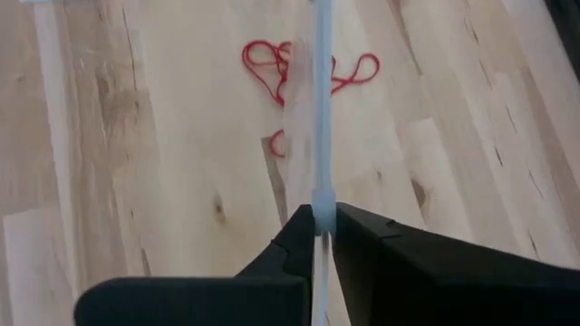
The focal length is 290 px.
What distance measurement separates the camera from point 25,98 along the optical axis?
0.845 feet

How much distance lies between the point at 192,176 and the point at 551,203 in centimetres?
35.5

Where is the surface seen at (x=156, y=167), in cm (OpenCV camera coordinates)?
(-11.9, 0.3, 25.9)

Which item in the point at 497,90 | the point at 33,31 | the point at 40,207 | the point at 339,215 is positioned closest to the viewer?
the point at 339,215

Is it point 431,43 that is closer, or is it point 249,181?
point 249,181

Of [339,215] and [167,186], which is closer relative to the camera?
[339,215]

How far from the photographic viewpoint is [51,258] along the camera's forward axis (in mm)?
237

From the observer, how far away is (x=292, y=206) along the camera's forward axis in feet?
0.875

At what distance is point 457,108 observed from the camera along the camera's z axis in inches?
11.88

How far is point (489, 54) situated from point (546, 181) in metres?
0.146

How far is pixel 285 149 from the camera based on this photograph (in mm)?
275

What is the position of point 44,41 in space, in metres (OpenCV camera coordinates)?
(-0.227, -0.114, 0.268)

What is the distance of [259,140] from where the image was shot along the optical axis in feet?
0.897

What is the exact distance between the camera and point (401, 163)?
11.21 inches

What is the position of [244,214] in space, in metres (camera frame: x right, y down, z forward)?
(-0.042, 0.044, 0.260)

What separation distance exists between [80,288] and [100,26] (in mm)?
235

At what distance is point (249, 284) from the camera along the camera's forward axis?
35 mm

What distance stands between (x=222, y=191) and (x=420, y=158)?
0.629 feet

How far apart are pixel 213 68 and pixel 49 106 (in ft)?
0.486

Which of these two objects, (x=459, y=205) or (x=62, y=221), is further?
(x=459, y=205)

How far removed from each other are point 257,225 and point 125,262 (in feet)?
0.372

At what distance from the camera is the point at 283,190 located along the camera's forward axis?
26.8 cm

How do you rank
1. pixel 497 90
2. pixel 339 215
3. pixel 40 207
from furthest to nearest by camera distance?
pixel 497 90 > pixel 40 207 > pixel 339 215
